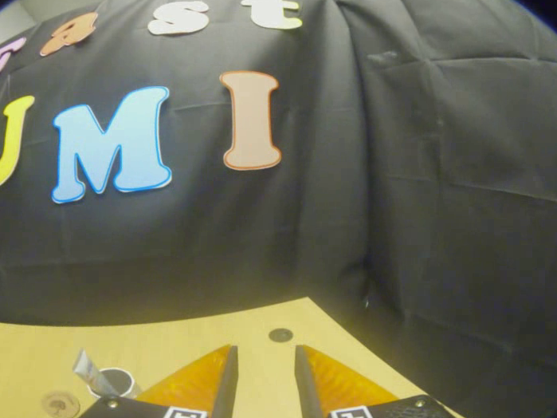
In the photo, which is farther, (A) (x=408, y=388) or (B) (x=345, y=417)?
(A) (x=408, y=388)

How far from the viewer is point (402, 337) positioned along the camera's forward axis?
560 mm

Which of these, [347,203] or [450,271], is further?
[347,203]

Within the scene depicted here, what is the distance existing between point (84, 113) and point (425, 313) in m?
1.09

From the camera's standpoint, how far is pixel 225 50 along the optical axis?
0.64 m

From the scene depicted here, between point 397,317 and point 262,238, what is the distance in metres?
0.46

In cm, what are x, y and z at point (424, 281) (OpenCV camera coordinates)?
(36.8, 19.6, 54.0)

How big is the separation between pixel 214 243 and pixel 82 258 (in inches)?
14.78

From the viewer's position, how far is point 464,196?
47.1cm

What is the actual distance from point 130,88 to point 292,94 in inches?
18.66

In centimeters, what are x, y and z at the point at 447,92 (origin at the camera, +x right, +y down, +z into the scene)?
(43.8, -35.6, 49.0)

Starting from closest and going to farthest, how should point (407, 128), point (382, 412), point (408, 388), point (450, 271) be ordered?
1. point (382, 412)
2. point (408, 388)
3. point (450, 271)
4. point (407, 128)

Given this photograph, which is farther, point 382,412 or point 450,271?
point 450,271

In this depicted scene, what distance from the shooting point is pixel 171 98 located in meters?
0.58

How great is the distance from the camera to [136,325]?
0.53 metres

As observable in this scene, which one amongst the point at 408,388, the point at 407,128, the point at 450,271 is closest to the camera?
the point at 408,388

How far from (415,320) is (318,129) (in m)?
0.67

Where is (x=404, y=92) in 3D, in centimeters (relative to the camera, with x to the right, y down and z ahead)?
(36.7, -39.3, 60.9)

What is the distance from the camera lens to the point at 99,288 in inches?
20.94

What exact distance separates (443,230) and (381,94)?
19.23 inches

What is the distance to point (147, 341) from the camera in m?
0.46

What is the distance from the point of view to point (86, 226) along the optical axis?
0.52m

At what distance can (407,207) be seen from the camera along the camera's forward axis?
2.004 feet
